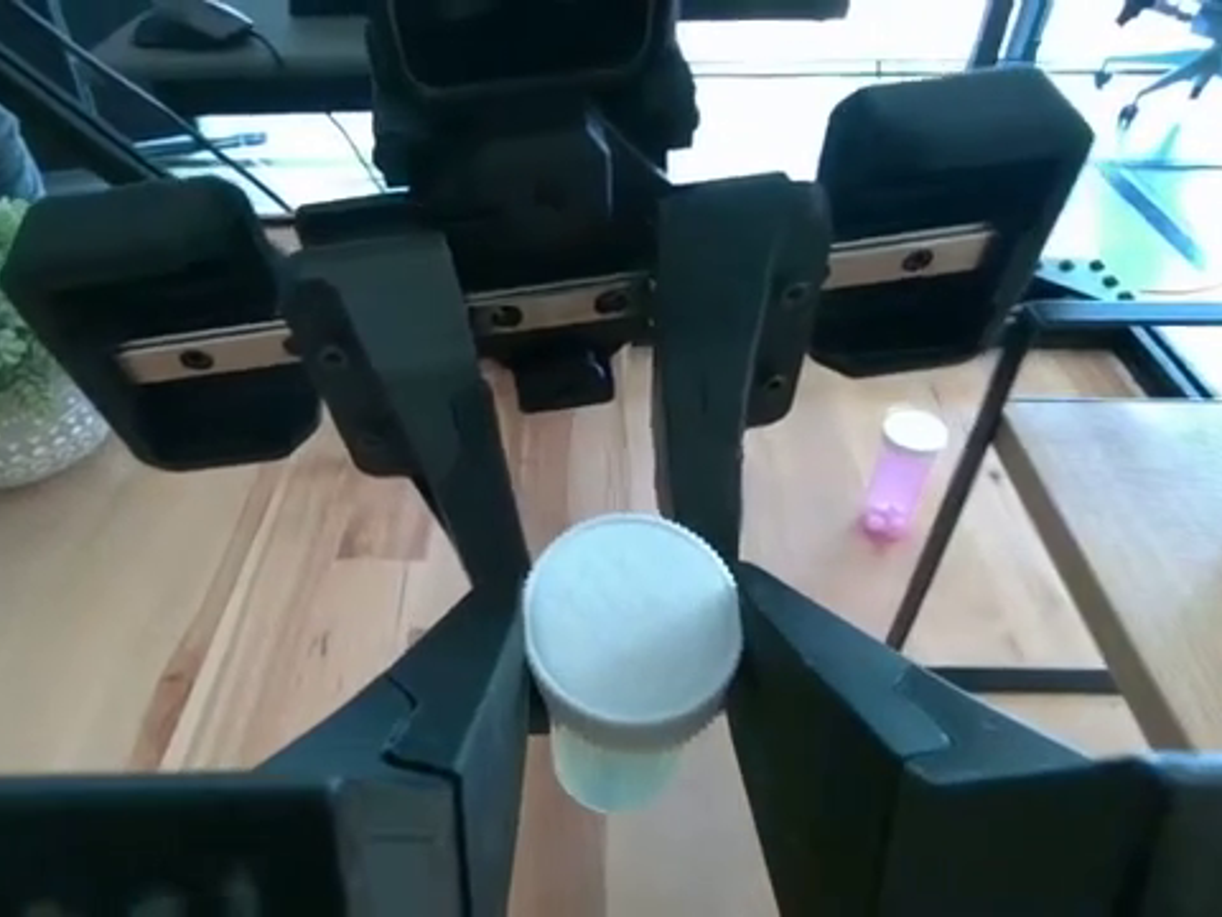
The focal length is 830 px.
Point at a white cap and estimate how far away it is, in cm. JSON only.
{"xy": [632, 632], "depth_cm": 9.4}
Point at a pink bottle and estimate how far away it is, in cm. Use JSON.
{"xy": [910, 431], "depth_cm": 36.6}
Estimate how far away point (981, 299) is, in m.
0.175
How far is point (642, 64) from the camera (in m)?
0.149
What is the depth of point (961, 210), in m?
0.159
